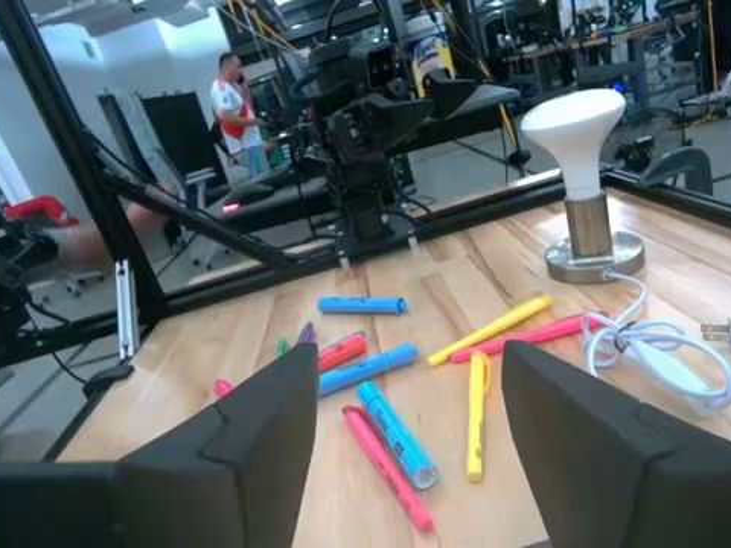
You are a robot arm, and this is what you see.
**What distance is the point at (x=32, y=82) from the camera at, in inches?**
25.4

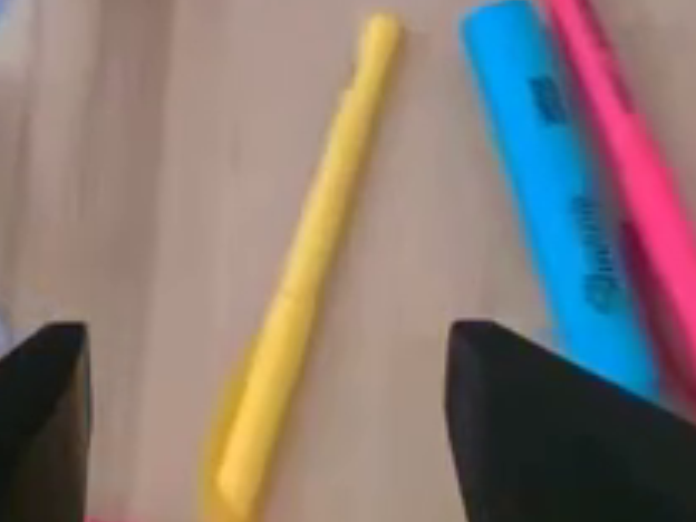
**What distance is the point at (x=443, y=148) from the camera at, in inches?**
10.7

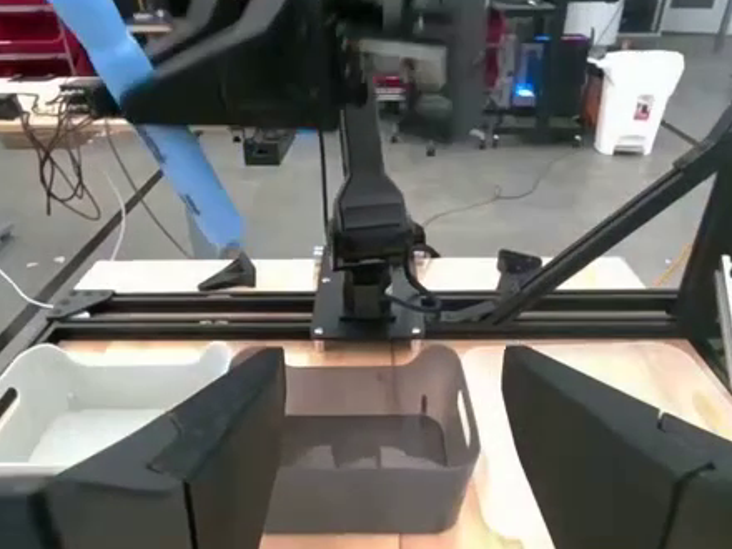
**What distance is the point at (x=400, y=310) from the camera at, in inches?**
24.3

